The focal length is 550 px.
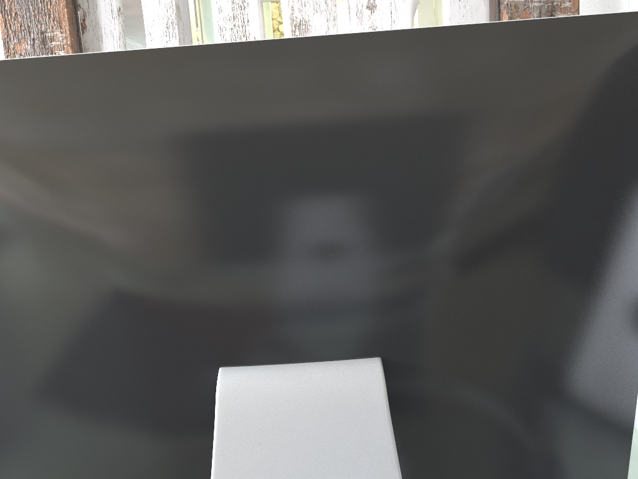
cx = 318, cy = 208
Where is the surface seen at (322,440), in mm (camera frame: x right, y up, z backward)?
(2, -143, -341)

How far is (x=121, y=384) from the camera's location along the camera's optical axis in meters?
0.37

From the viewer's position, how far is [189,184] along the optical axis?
332 millimetres

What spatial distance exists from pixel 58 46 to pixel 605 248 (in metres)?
1.42

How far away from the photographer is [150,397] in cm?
37

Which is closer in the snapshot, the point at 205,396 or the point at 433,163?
the point at 433,163

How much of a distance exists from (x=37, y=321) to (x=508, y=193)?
311mm

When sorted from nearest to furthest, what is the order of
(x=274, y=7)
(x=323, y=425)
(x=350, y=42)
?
1. (x=350, y=42)
2. (x=323, y=425)
3. (x=274, y=7)

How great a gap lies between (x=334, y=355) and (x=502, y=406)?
0.12 m

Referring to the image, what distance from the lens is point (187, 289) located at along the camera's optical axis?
34 cm

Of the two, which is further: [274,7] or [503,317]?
[274,7]

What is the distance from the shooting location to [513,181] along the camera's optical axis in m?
0.33

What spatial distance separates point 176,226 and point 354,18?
4.01 ft

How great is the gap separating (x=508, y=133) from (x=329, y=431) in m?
0.21

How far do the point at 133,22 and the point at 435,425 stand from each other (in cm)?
882

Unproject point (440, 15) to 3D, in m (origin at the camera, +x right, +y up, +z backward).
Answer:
(0.81, 1.30, -3.70)

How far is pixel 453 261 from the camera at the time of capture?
1.11 feet

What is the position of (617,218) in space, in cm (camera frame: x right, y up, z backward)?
(19, -1, -35)

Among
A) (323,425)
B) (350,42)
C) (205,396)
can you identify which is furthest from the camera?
(205,396)

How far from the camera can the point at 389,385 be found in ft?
1.19

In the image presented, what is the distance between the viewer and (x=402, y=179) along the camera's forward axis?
0.33 meters

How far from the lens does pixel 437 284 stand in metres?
0.34

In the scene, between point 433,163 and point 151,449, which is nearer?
point 433,163
